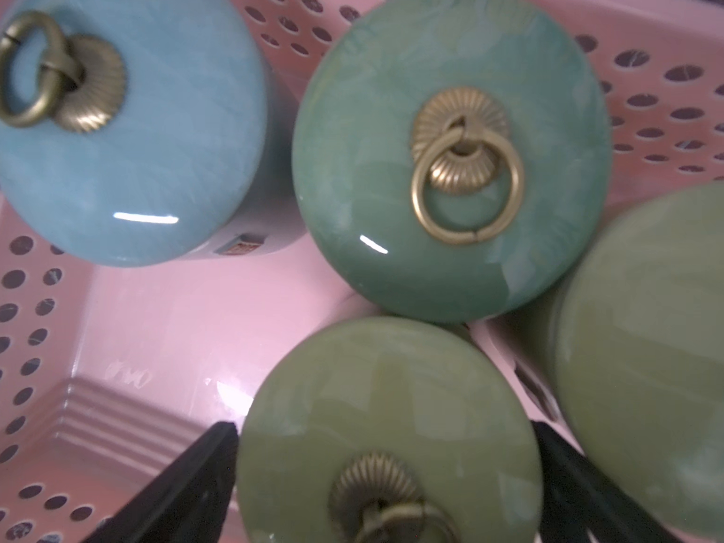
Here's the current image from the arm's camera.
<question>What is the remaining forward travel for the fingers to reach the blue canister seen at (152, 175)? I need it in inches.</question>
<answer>Roughly 0.6 inches ahead of the tips.</answer>
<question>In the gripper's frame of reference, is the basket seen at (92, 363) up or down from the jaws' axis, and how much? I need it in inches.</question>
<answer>The up/down offset of the basket seen at (92, 363) from the tool axis, in the tool frame, is 1.7 inches down.</answer>
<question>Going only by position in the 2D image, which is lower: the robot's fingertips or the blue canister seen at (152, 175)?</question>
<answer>In the 2D image, the robot's fingertips appear lower than the blue canister seen at (152, 175).</answer>
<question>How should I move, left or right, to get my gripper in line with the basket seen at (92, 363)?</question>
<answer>left</answer>
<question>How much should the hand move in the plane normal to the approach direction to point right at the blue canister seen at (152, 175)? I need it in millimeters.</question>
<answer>It's 57 millimeters to the left and 69 millimeters up in the gripper's frame.</answer>
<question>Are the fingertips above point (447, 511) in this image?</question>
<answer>Yes.</answer>
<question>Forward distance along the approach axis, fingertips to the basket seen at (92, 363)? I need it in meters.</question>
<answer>0.072 meters forward.</answer>
